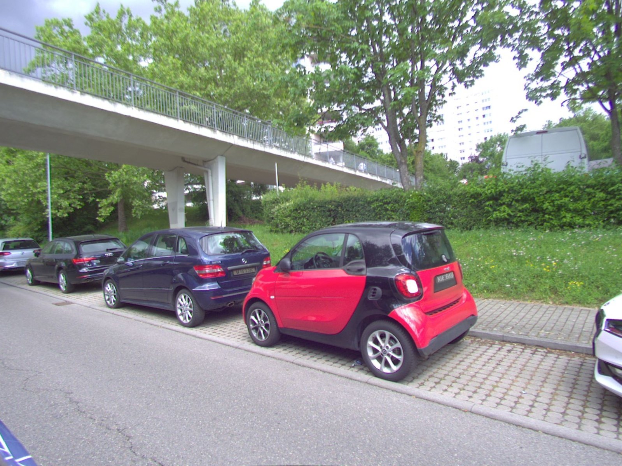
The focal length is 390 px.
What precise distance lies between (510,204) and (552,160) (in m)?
1.93

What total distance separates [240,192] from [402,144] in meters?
26.1

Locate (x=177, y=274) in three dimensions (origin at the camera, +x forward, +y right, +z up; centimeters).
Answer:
(623, -218, -65)

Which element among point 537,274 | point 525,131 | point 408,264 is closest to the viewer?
point 408,264

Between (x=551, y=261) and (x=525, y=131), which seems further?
(x=525, y=131)

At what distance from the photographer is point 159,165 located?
61.4 ft

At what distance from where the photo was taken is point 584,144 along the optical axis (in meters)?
9.84

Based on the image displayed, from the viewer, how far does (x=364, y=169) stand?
29.8m

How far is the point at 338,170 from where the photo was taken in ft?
86.2

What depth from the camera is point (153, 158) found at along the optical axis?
18.0 m

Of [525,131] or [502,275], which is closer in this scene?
[502,275]

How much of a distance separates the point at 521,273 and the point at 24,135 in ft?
52.5

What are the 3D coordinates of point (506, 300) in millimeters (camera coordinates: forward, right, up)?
(6619, 3281, -1098)

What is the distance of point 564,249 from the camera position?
7.39 meters

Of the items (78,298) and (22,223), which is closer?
(78,298)

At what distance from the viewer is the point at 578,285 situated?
6412 mm

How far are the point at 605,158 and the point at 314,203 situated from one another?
24.1 feet

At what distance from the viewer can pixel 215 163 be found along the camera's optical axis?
59.0 feet

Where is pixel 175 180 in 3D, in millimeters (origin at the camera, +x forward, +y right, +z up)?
(19560, -6927, 2602)

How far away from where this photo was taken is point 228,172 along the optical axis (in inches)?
883

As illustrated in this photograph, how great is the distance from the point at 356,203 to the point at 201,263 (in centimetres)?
650

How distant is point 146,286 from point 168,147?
10373 mm

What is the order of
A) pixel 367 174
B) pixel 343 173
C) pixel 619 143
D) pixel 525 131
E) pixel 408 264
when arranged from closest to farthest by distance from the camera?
pixel 408 264 → pixel 619 143 → pixel 525 131 → pixel 343 173 → pixel 367 174
